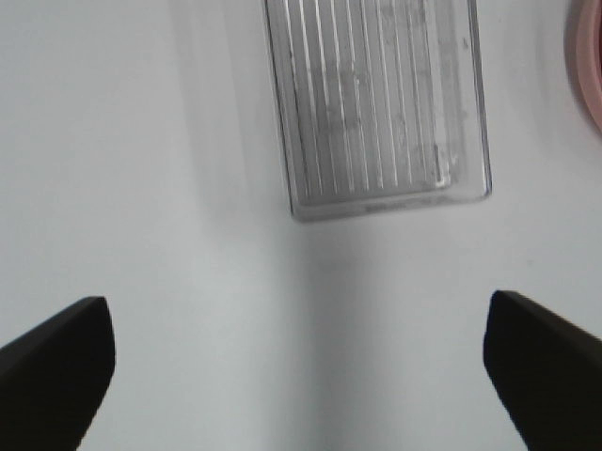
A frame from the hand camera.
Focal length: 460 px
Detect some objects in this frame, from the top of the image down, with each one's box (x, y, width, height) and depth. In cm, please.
- clear plastic tray: [266, 0, 225, 220], 34.2 cm
- pink plate: [576, 0, 26, 130], 32.6 cm

